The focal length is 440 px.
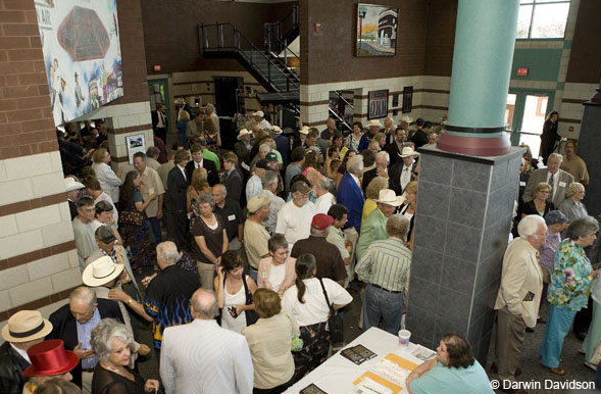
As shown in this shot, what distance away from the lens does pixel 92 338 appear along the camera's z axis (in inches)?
123

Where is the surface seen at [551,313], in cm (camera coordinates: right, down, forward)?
(287, 134, 499)

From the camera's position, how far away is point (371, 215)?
216 inches

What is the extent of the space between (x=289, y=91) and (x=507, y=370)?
12.2m

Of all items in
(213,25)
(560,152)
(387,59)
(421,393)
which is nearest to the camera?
(421,393)

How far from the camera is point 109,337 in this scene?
304cm

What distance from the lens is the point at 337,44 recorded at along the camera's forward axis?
12704 millimetres

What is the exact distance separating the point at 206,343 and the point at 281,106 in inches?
445

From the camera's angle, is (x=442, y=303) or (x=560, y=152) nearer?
(x=442, y=303)

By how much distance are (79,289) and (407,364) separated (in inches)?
114

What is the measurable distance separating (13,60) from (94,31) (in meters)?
3.37

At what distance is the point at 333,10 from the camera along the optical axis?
12.3 m

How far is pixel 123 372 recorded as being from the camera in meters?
3.15

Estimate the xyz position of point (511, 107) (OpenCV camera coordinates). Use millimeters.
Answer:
(7383, -3121, 15240)

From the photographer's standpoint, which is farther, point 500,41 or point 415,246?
point 415,246

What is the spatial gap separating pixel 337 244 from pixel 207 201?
1.63 meters

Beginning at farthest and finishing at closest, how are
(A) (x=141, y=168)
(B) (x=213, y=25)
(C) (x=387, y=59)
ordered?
1. (B) (x=213, y=25)
2. (C) (x=387, y=59)
3. (A) (x=141, y=168)

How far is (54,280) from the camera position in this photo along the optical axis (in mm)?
4903

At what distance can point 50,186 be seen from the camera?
471 cm

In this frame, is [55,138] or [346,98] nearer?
[55,138]

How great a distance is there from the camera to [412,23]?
15.2 m

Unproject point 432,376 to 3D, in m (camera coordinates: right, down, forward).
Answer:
(0.99, 1.34, 3.26)

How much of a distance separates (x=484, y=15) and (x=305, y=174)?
3818 mm
